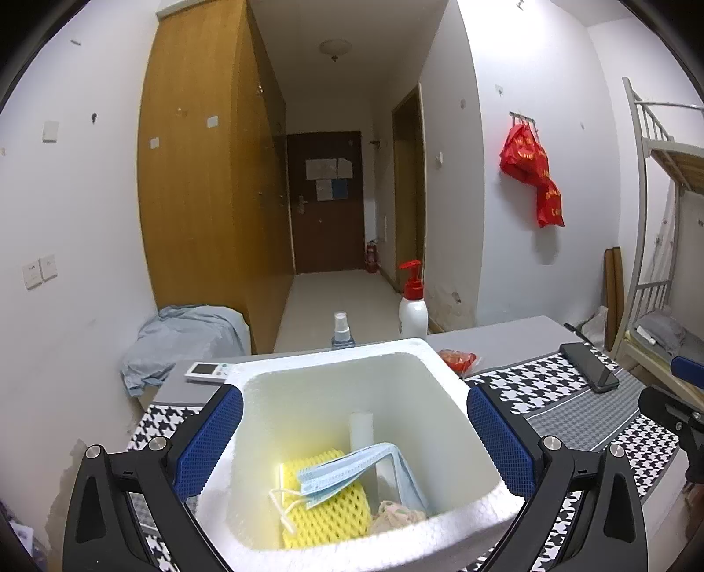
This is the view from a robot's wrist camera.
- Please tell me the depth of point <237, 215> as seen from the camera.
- Around 1259 millimeters.
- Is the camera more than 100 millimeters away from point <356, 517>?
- Yes.
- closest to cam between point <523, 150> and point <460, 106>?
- Point <523, 150>.
